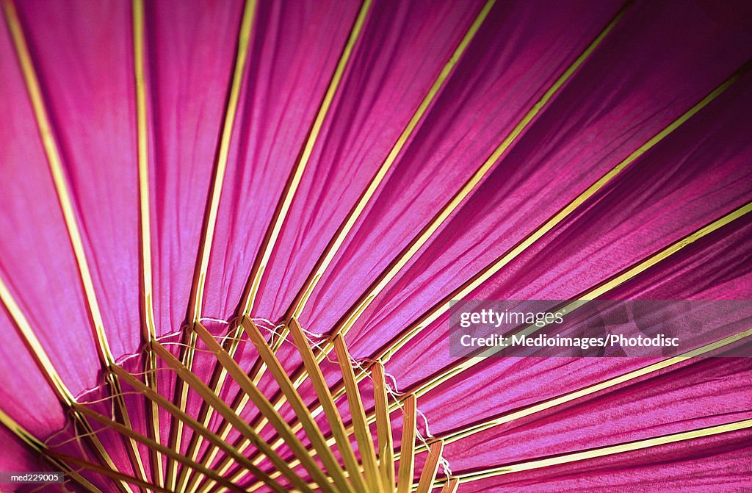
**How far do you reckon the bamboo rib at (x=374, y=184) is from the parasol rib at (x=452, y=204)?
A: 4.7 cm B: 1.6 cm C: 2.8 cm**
A

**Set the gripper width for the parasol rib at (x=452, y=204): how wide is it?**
0.5 cm

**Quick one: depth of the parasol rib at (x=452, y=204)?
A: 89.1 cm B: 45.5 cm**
B

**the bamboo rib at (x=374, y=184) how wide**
0.5 cm

